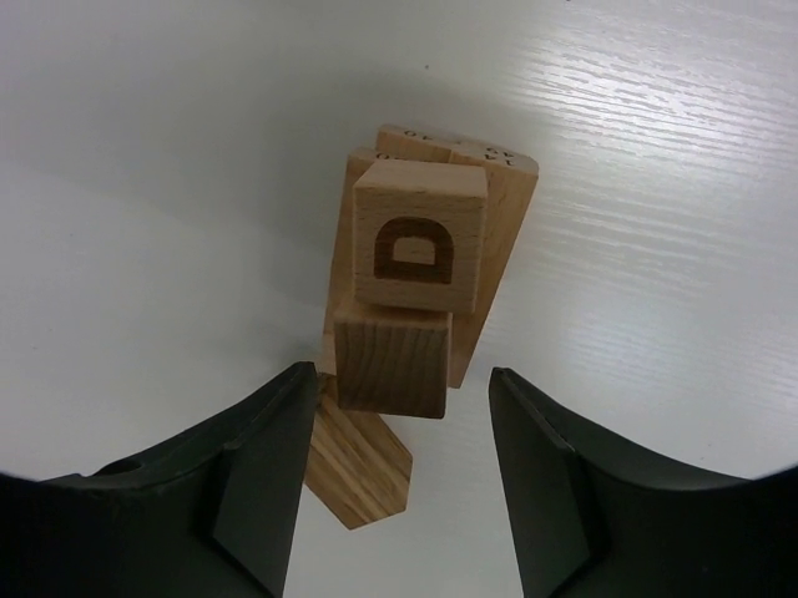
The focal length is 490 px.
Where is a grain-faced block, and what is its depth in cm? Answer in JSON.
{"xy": [425, 202], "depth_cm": 10.6}
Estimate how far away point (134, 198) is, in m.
0.177
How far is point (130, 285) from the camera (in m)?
0.194
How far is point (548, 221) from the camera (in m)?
0.163
